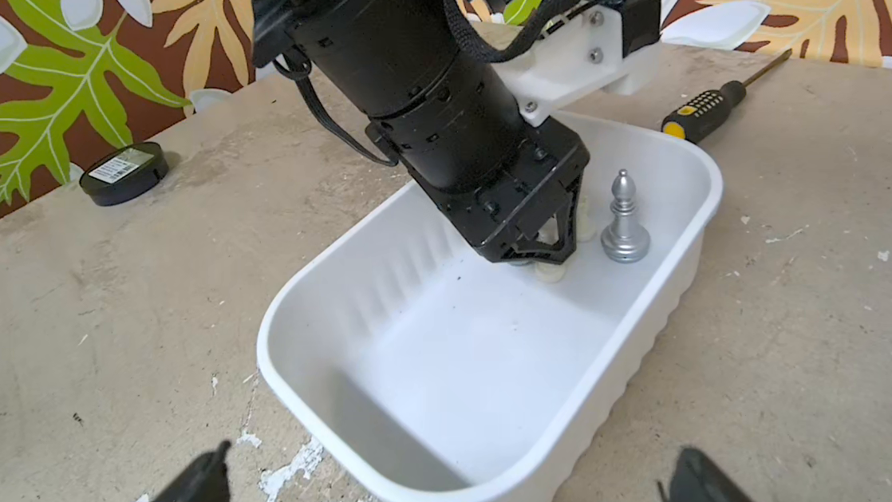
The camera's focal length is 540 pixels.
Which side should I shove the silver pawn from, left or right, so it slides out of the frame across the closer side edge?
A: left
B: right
A
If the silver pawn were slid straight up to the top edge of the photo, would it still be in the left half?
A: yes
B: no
B
